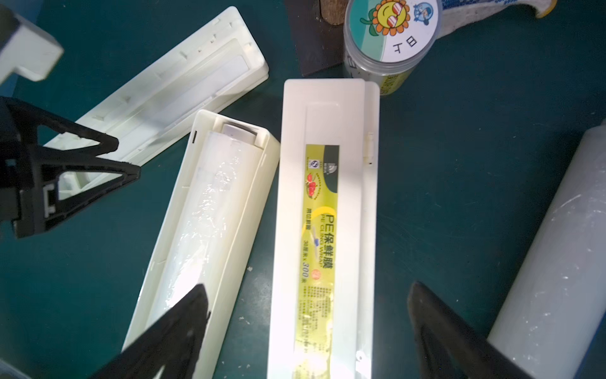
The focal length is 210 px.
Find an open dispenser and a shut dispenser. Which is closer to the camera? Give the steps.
Open dispenser: pixel (254, 196), depth ~ 23.6 cm
Shut dispenser: pixel (289, 196), depth ~ 18.4 cm
Compare the depths: 18.4 < 23.6
Closer to the camera: shut dispenser
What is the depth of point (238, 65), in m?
0.299
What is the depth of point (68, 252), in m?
0.326
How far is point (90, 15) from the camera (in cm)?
35.3
